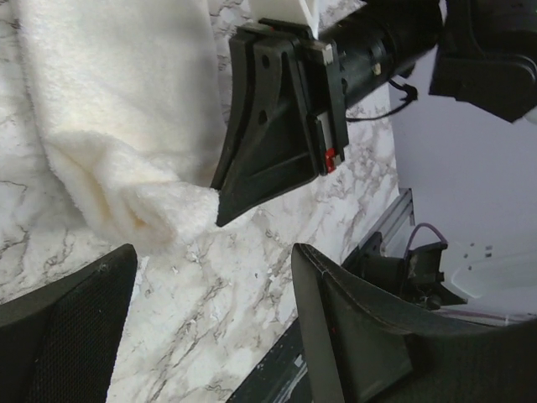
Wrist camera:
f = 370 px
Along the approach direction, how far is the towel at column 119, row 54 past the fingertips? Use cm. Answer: 16.1 cm.
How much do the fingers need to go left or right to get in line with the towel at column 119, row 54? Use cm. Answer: Left: 6.8 cm.
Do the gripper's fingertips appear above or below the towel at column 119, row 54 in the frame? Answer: Below.
